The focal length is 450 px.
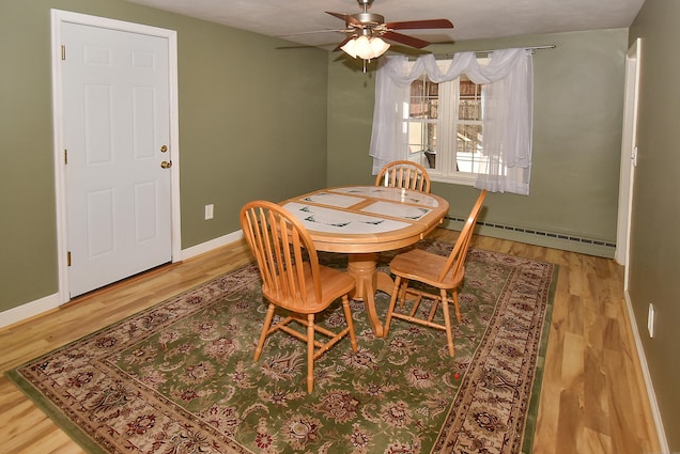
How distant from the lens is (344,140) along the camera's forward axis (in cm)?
589

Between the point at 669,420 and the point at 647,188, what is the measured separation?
1.45 meters

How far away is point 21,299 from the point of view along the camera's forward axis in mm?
2945

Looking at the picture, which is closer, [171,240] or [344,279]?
[344,279]

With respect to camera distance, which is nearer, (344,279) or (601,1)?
(344,279)

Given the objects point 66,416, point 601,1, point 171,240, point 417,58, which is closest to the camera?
point 66,416

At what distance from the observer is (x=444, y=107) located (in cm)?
511

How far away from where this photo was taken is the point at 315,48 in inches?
217

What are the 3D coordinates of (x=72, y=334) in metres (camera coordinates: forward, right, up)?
(2.77, -1.64, -0.66)

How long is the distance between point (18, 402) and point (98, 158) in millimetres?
1803

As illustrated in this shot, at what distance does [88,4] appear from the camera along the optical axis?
3127mm

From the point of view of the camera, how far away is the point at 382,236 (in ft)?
7.76

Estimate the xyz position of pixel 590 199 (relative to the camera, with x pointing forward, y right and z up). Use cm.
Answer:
(446, 246, 27)

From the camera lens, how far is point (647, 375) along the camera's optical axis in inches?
89.7

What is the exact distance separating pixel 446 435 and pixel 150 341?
1769 mm

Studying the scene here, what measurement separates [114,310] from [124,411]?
1212mm

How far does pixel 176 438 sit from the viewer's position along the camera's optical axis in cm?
192

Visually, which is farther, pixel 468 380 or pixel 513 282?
pixel 513 282

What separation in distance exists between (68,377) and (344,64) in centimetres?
461

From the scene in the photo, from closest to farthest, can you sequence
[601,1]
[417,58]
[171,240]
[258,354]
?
1. [258,354]
2. [601,1]
3. [171,240]
4. [417,58]

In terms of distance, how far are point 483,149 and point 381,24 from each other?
262 cm

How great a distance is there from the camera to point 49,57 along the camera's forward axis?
115 inches

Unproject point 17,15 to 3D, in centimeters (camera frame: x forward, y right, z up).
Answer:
(275, -195, 128)
